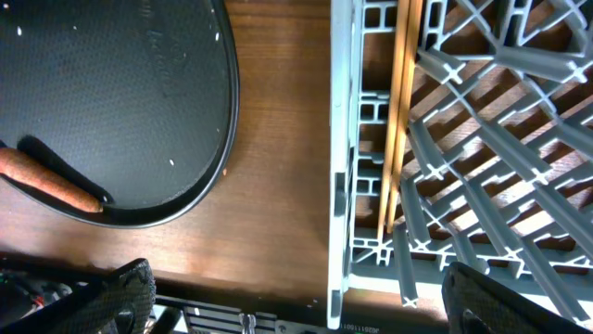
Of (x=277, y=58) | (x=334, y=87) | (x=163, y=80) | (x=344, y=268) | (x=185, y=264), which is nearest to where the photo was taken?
(x=334, y=87)

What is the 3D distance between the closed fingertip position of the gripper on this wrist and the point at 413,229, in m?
0.133

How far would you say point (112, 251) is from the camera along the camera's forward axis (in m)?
0.408

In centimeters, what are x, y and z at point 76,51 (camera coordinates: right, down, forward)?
(-20.7, -10.9, 28.4)

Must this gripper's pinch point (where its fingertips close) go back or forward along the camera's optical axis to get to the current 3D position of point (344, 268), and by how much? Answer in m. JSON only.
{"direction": "forward", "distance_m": 0.125}

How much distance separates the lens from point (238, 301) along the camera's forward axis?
0.392 metres

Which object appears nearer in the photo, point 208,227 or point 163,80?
point 163,80

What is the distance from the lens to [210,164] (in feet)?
1.011

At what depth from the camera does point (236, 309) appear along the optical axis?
0.389 m

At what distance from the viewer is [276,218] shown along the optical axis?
0.325 m

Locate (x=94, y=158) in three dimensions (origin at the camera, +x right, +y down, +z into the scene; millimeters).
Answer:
(-225, -9, 338)

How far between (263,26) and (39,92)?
0.256 meters

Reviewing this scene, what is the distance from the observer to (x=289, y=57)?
0.249 metres

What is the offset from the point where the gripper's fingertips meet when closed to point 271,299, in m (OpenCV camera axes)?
(-0.028, 0.136, 0.290)

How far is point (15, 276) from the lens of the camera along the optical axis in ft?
1.441

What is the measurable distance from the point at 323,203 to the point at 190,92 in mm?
167

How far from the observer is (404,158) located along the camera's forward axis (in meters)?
0.266

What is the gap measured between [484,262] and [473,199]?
0.077 metres

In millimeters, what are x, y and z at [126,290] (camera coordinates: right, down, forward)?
(-46, 34, 81)

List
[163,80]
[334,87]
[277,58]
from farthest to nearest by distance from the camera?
[163,80], [277,58], [334,87]

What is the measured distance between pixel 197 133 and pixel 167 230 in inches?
5.79

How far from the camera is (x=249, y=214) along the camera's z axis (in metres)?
0.331

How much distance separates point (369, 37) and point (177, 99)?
181mm

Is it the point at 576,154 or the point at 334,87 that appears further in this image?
the point at 576,154

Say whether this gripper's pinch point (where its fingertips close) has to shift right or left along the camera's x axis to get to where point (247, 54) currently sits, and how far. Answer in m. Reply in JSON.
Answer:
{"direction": "left", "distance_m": 0.039}

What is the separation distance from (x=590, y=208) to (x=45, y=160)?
0.549 metres
